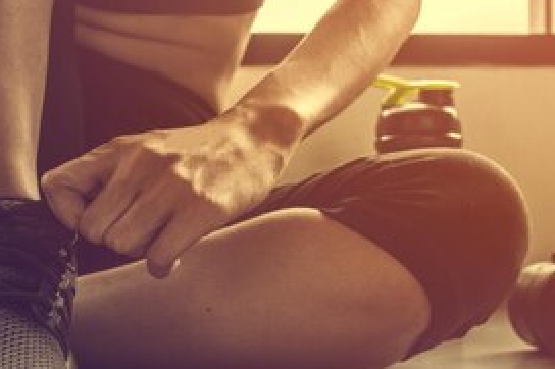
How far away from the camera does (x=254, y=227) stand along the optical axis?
0.91 meters

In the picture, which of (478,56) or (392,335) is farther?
(478,56)

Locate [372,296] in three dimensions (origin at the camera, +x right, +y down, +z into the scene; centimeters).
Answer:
(8, 9, 89)

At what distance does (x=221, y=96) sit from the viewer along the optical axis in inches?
45.3

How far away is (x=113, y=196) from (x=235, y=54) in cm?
52

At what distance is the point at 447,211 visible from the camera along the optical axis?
0.92 metres

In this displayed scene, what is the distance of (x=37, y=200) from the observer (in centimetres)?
73

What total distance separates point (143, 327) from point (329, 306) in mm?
168

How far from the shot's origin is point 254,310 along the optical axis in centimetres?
90

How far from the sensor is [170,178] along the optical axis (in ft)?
2.21

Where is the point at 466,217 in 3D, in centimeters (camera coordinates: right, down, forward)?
(16, 3, 92)

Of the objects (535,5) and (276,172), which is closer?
(276,172)

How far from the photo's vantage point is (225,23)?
111cm

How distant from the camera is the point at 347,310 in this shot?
0.90m

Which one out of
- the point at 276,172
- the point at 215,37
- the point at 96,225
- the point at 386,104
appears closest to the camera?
the point at 96,225

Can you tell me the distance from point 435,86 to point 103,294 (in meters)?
0.75

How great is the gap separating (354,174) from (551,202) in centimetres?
99

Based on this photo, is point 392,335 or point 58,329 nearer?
point 58,329

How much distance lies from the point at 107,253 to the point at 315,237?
23 cm

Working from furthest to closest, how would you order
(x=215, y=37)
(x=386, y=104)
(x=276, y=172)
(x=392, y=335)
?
(x=386, y=104)
(x=215, y=37)
(x=392, y=335)
(x=276, y=172)

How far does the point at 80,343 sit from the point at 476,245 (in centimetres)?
37

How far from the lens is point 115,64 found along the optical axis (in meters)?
1.05

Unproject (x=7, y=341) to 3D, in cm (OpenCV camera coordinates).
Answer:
(-17, 10, 66)
